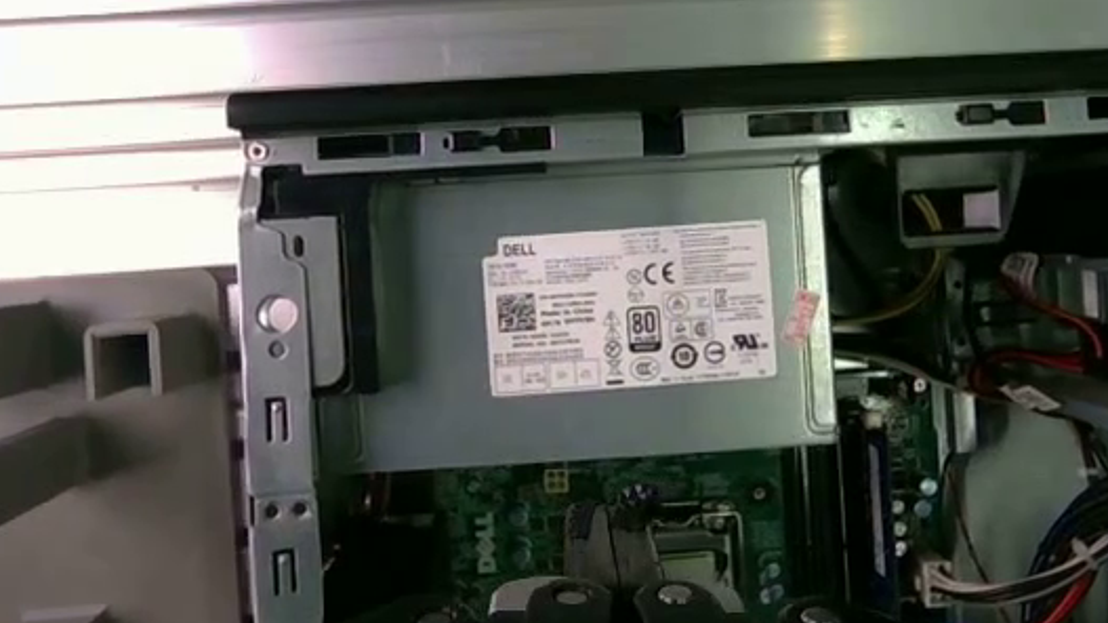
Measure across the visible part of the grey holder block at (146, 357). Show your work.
Actual span ≈ 5.4 cm
Endpoints: (84, 363), (214, 351)
Apparent span = √((214 − 84)² + (363 − 351)²) = 131 px
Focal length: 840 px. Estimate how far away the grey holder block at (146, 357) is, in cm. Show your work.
Depth = focal length × actual span / apparent span = 840 × 5.4 / 131 = 34.6 cm
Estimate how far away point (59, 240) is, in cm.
37.7
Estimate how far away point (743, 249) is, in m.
0.226
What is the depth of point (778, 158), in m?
0.225
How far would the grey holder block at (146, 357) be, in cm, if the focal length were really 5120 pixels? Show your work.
Depth = focal length × actual span / apparent span = 5120 × 5.4 / 131 = 211.1 cm
